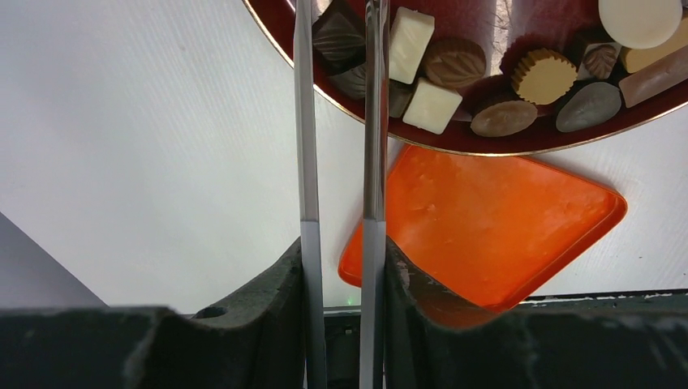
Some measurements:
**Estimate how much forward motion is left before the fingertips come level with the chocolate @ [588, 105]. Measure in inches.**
About 3.4 inches.

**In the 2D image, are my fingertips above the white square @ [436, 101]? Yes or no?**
No.

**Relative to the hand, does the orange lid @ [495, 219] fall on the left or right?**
Right, no doubt.

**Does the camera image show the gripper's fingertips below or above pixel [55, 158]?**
In the camera image, the gripper's fingertips are below pixel [55, 158].

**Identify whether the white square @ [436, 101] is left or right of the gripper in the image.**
Right, I think.

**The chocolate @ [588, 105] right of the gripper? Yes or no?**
yes

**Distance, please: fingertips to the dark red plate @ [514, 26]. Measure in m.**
It measures 0.150 meters.

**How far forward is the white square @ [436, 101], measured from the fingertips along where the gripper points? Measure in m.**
Still 0.092 meters.

